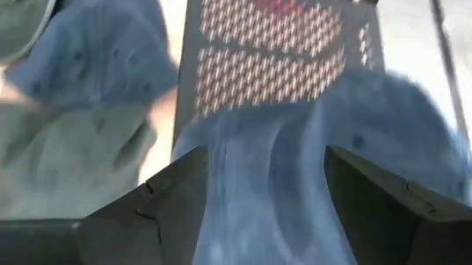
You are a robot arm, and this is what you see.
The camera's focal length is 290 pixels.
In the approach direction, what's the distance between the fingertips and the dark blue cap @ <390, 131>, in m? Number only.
0.100
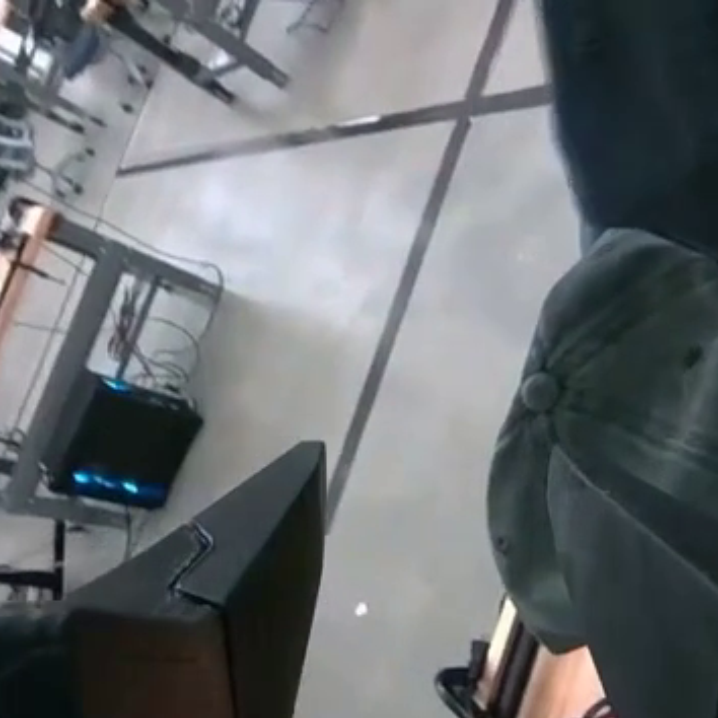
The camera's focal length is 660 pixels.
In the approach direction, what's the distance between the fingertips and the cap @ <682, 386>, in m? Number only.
0.145
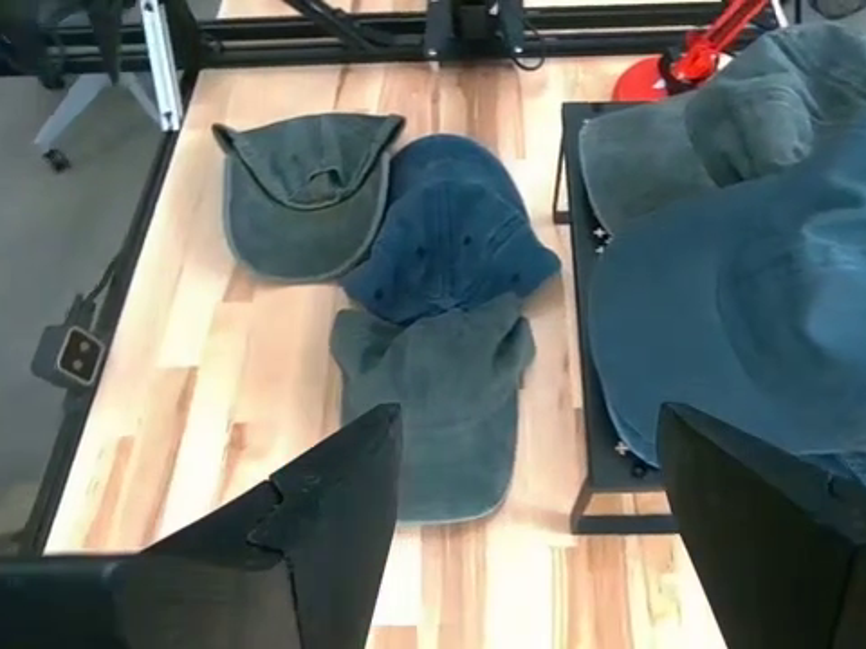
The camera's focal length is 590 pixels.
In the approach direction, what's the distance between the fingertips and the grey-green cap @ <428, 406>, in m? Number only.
0.320
